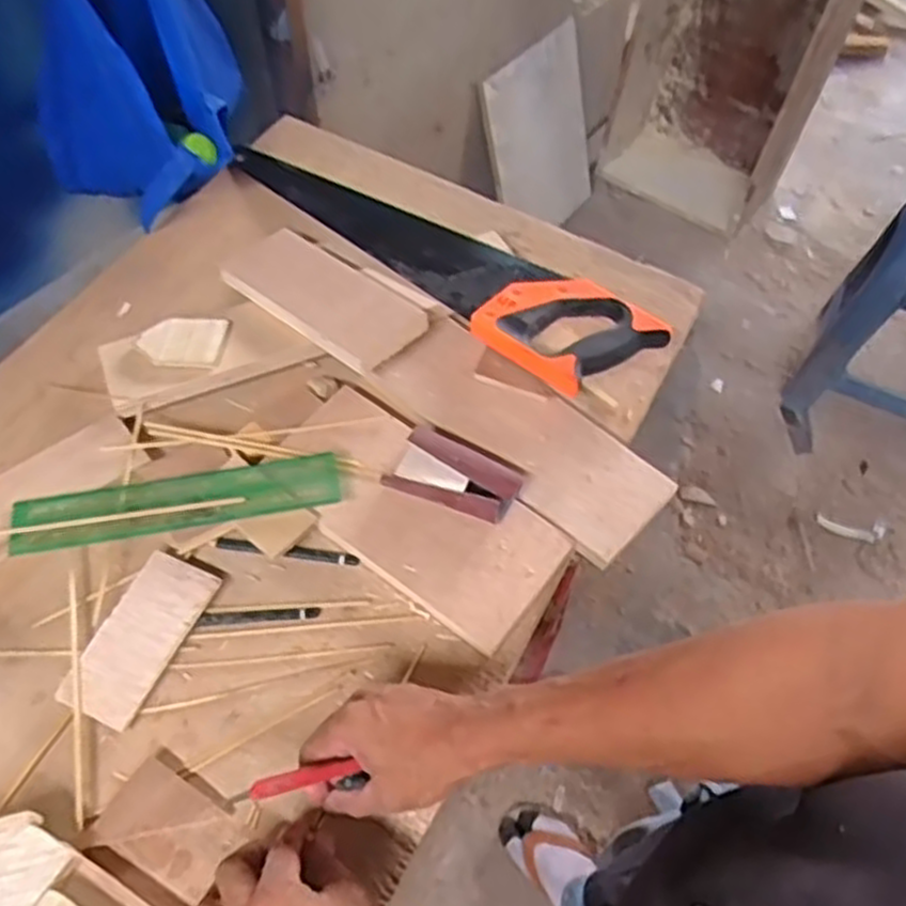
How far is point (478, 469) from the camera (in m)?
0.651
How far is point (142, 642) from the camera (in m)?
0.599
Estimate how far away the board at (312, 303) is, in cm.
75.7
